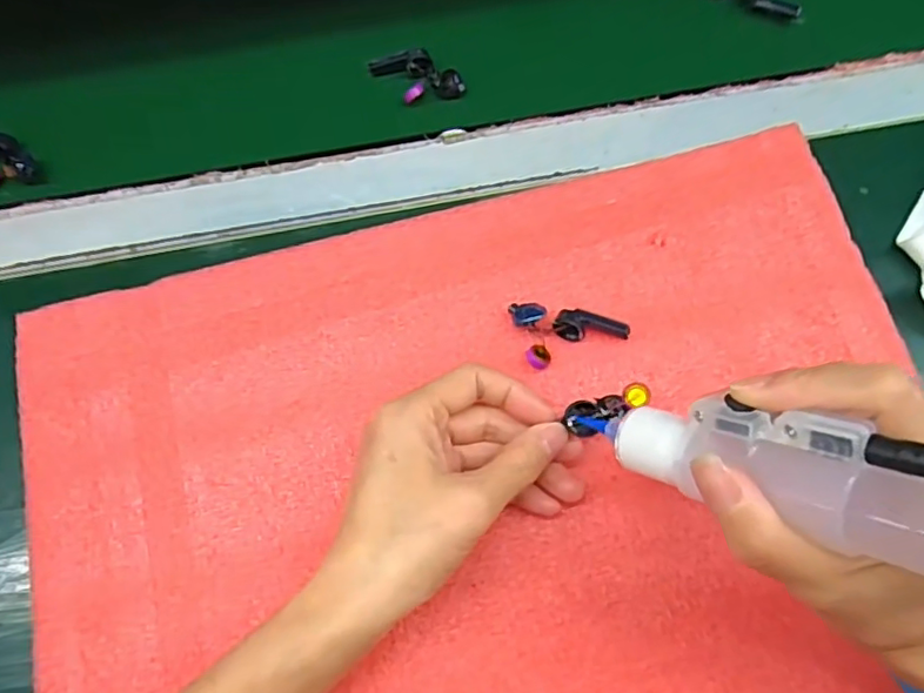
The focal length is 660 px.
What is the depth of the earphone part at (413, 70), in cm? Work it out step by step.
Edge pixels: (367, 65), (466, 90)
True span ≈ 5.7 cm
Apparent span = √((466 − 367)² + (90 − 65)²) = 102 px
Distance = focal length × true span ÷ apparent span = 660 × 5.7 ÷ 102 = 36.9 cm
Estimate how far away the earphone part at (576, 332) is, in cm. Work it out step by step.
Edge pixels: (528, 361), (629, 325)
True span ≈ 5.1 cm
Apparent span = √((629 − 528)² + (361 − 325)²) = 107 px
Distance = focal length × true span ÷ apparent span = 660 × 5.1 ÷ 107 = 31.5 cm
